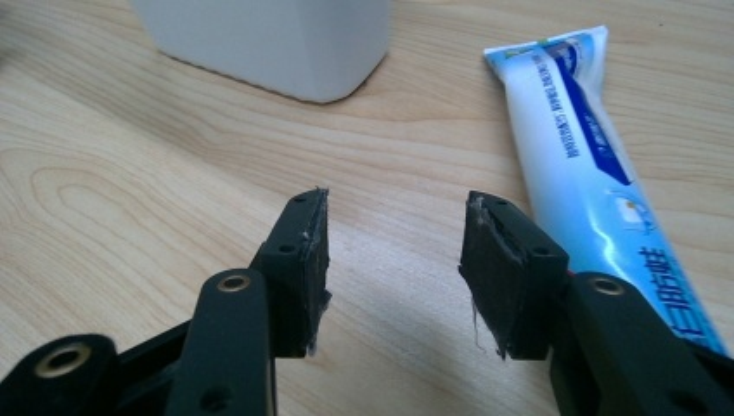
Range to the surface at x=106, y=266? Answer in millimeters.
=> 151
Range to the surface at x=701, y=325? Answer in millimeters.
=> 77
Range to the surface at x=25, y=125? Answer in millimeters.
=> 204
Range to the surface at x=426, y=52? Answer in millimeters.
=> 216
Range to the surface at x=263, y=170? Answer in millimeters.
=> 174
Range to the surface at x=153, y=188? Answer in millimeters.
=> 172
